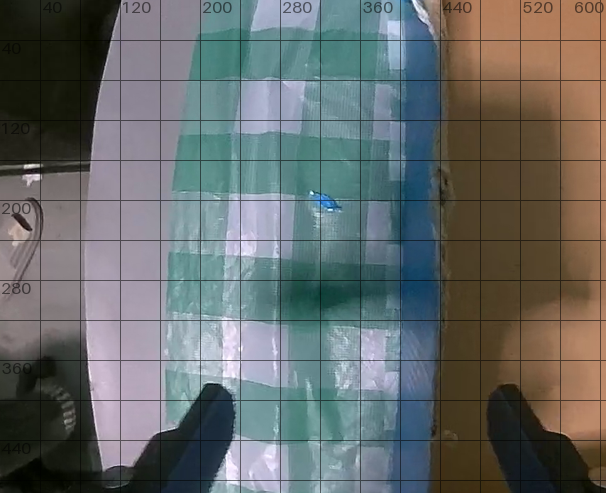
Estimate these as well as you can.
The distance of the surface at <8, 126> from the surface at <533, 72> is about 69.3cm.
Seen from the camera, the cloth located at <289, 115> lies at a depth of 20.6cm.
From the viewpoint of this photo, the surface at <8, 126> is 55.0cm away.
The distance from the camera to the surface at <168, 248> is 21.2cm.
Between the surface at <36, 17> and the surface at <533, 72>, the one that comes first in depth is the surface at <533, 72>.
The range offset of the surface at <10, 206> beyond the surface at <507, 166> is 84.2cm.
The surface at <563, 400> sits 18.1cm from the camera.
